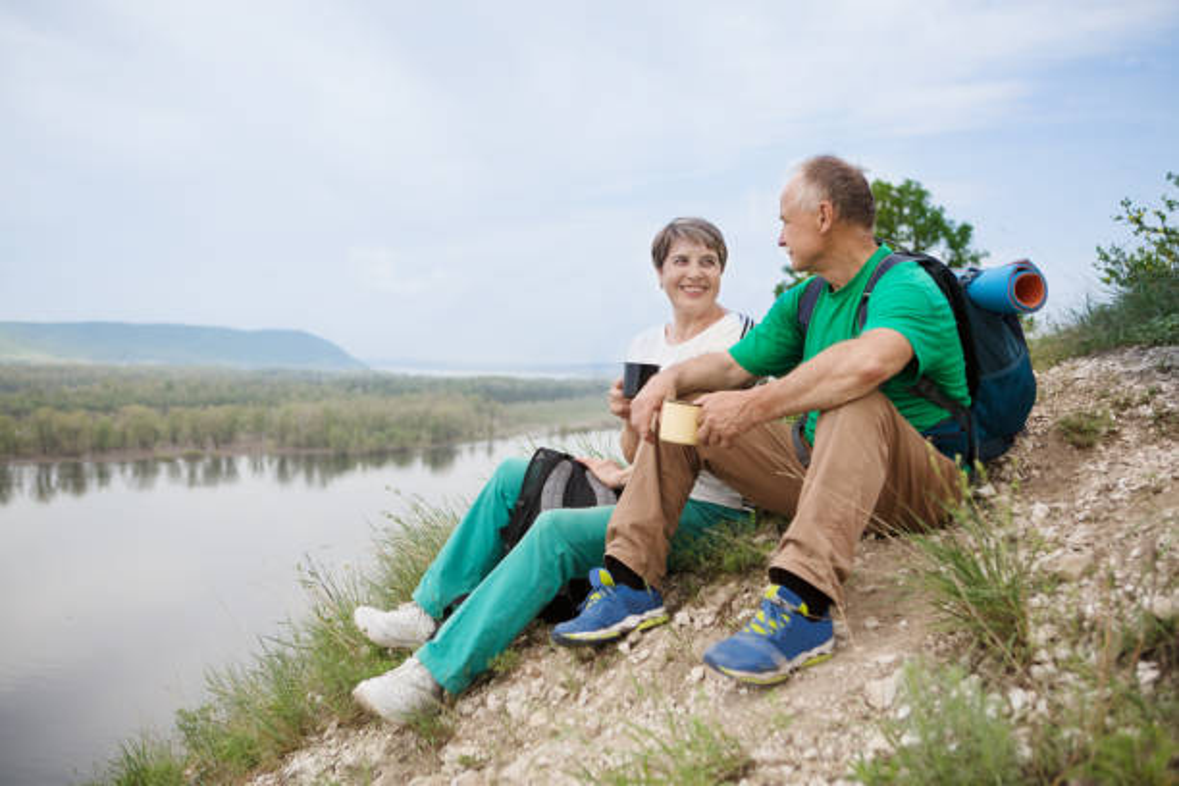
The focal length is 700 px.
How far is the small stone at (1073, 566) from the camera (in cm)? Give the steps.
Opposite edges: (1054, 565), (1091, 565)
True size ≈ 10.0 cm
Size in pixels = 1091 − 1054 = 37 px
Distance from the camera = focal length × true size ÷ size in pixels = 700 × 10.0 ÷ 37 = 189.2 cm
